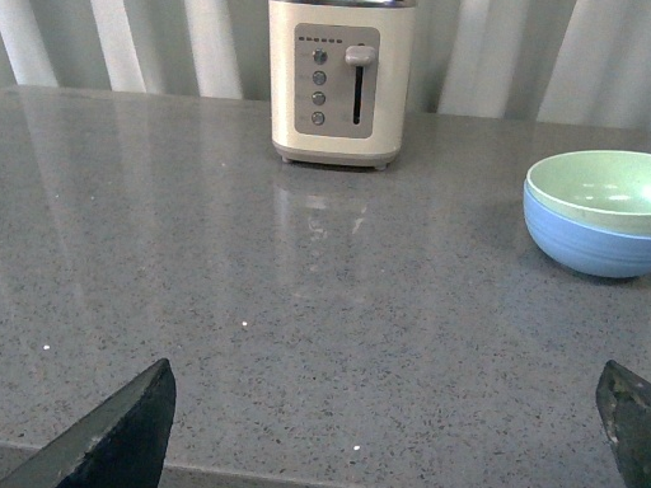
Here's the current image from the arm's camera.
**Question:** Tell me how far the end effector's fingertips are from the blue bowl at x=590, y=250. (Unit: inches)
**Answer:** 12.8 inches

**Question:** Looking down the gripper's axis, how far ahead of the tips is the green bowl at x=632, y=193? (Unit: inches)
**Answer:** 13.3 inches

**Question:** I'm aiming for the green bowl at x=632, y=193: left or right from here?
**Answer:** right

